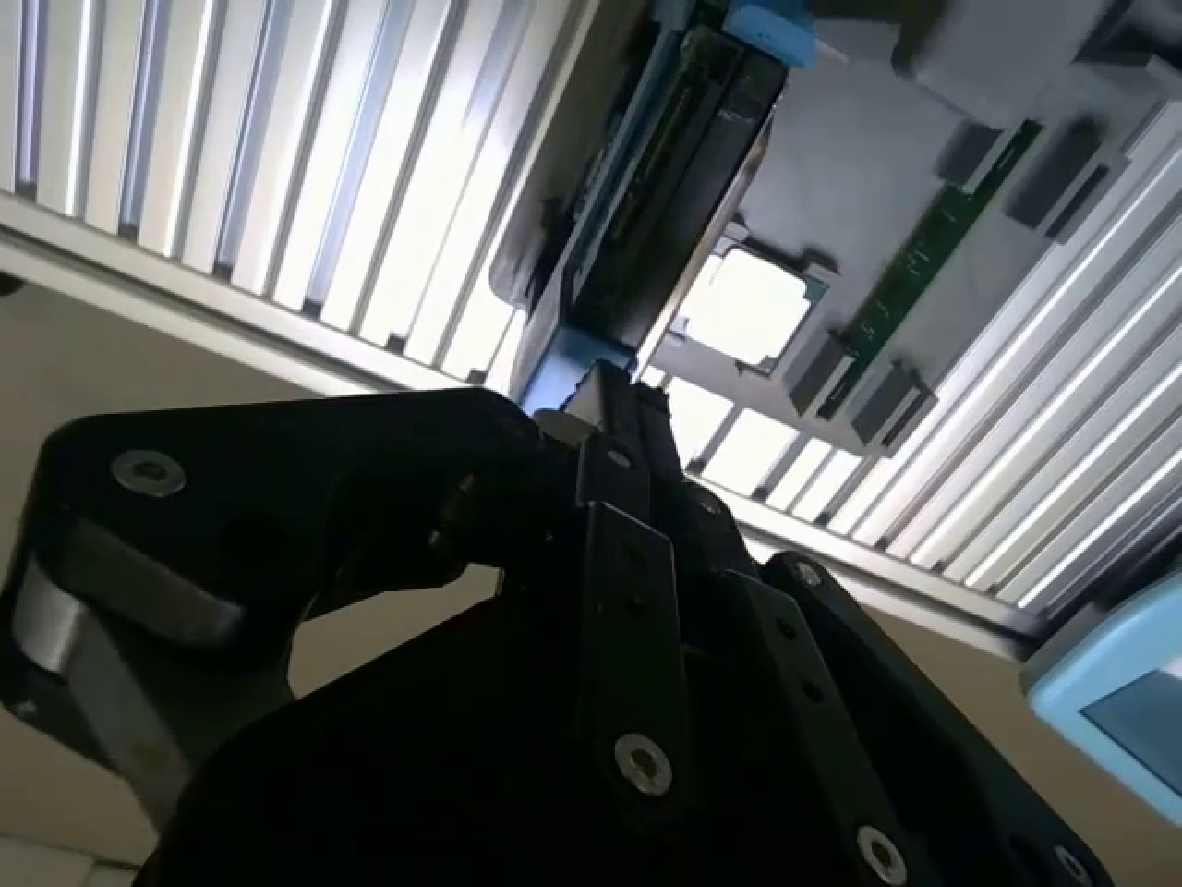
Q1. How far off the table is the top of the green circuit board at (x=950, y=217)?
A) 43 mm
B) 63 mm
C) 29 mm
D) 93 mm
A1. C

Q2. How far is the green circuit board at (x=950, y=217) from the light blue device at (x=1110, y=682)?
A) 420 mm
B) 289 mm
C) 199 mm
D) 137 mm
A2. B

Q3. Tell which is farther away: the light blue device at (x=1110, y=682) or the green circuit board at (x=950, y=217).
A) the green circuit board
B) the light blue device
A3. B

